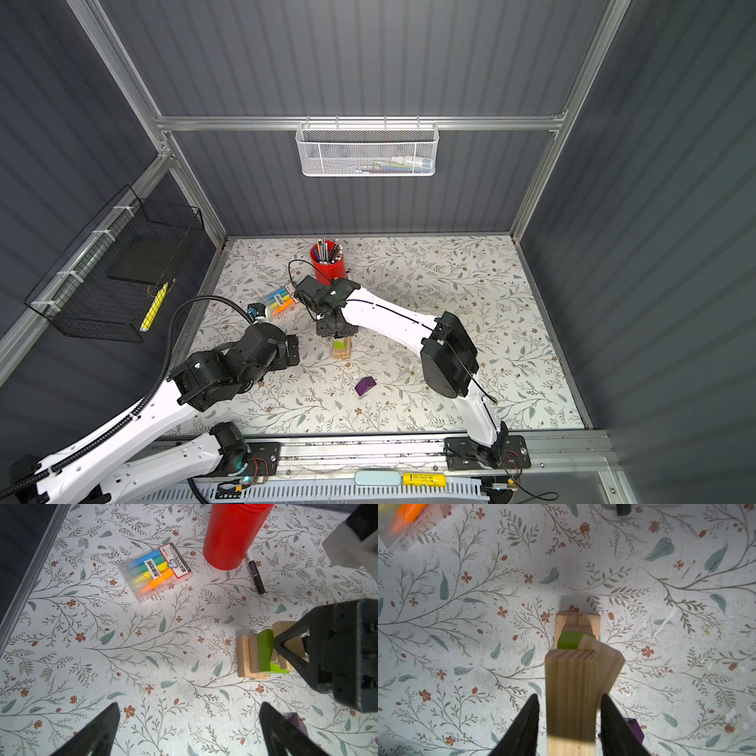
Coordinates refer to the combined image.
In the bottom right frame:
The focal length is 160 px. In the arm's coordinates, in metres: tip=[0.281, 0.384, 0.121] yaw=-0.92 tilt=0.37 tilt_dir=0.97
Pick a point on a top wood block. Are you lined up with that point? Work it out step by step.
Top wood block: pixel (571, 675)
Spot straight below the gripper: (568, 702)
Offset right in the picture ≈ 0.003 m
Offset up in the picture ≈ 0.023 m
Picture right, in the arm's axes = (cos(yaw), sin(yaw)) = (cos(-0.92), sin(-0.92)) = (0.606, -0.796)
Picture up, in the arm's axes = (-sin(yaw), cos(yaw)) = (0.796, 0.606)
Move = offset right × picture right + offset up × picture up = 0.003 × (0.606, -0.796) + 0.023 × (0.796, 0.606) = (0.020, 0.012) m
Target = tip + move = (0.281, 0.384) + (0.020, 0.012) = (0.301, 0.396) m
Distance to move = √(0.020² + 0.012²) = 0.023 m
Lined up (within 0.02 m)? 0.023 ≥ 0.02, so no
